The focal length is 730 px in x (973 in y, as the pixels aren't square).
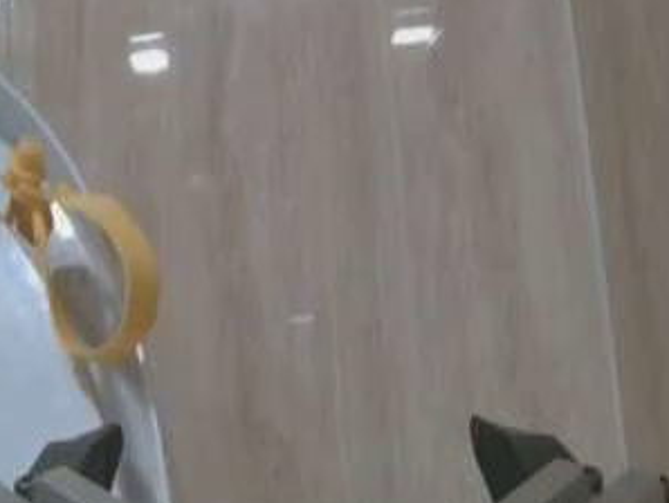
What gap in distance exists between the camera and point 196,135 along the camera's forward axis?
0.691 m

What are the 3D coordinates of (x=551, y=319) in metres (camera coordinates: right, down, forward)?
(0.195, 0.045, 0.681)

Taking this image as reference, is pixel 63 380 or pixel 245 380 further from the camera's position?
pixel 245 380

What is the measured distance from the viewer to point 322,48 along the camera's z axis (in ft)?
2.311

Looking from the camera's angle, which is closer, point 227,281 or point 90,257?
point 90,257

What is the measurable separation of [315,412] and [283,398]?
3.0cm

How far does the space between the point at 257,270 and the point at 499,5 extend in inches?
11.90

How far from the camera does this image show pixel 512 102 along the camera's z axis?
70.5 centimetres

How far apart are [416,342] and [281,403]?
13.0 centimetres

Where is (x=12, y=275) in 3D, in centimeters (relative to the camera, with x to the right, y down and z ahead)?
(-13.0, 0.7, 28.4)

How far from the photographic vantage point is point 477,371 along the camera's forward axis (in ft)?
2.217

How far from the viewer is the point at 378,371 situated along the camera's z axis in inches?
26.47

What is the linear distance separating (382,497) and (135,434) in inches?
16.35

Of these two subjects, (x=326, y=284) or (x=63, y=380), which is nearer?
(x=63, y=380)

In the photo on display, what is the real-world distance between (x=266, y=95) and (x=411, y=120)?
14.1 cm

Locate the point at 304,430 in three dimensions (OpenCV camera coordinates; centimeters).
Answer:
(-2.9, 12.0, 66.6)

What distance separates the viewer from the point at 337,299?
680 mm

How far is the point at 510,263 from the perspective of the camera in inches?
27.03

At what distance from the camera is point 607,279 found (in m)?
0.680

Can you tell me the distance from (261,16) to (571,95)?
0.986ft

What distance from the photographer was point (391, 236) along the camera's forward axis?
68.7 cm
